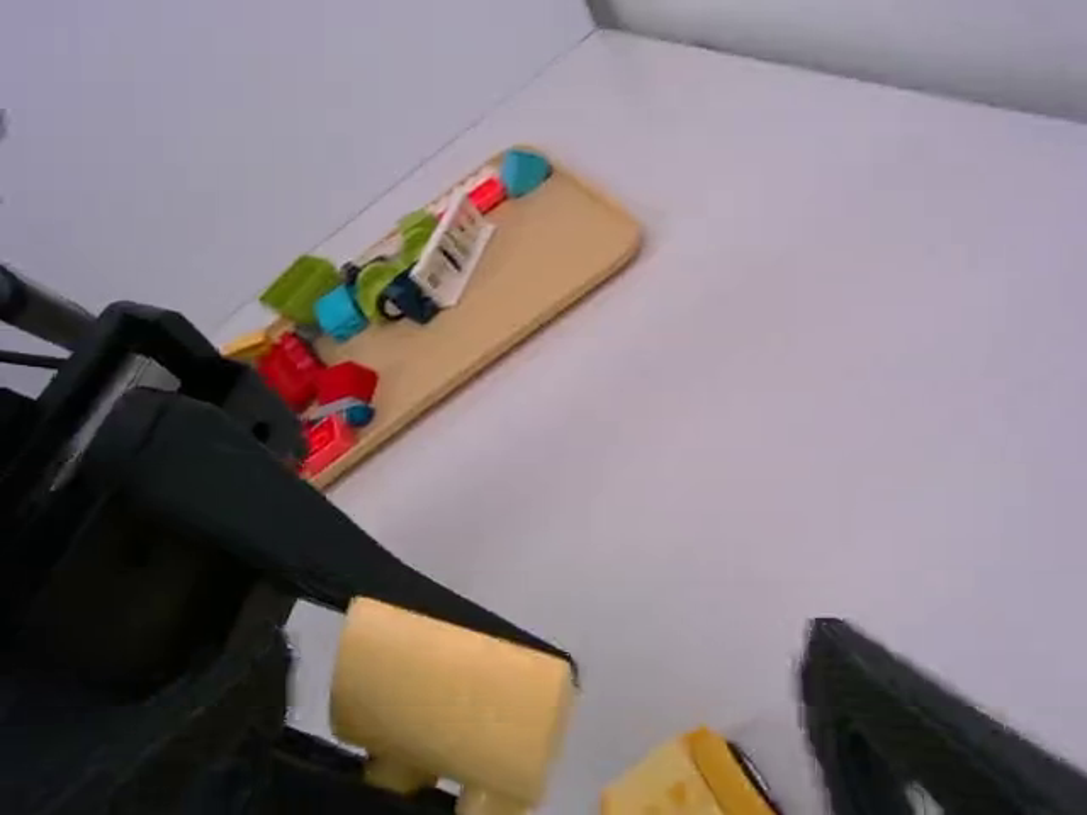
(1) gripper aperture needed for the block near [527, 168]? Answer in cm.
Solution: 4.4 centimetres.
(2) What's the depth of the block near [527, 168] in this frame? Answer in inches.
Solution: 22.8 inches.
